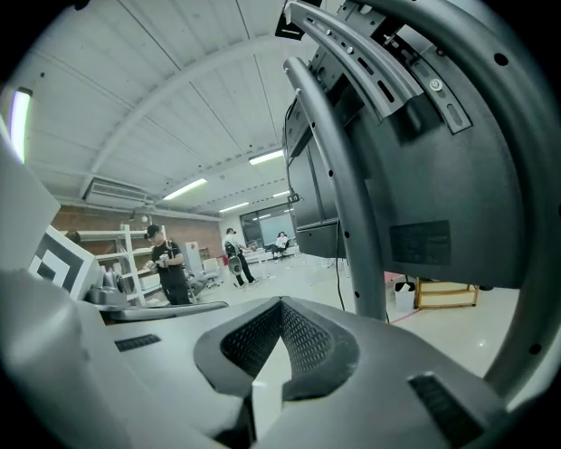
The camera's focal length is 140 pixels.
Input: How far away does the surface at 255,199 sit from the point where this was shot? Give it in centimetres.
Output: 530 cm.
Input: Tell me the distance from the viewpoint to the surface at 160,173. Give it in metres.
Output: 2.24 m.
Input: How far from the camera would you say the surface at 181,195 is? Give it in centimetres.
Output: 353 cm.
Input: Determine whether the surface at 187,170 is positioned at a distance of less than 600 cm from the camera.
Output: Yes.
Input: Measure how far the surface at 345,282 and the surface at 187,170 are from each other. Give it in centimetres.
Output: 387 cm.
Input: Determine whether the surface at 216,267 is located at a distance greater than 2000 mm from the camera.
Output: Yes.
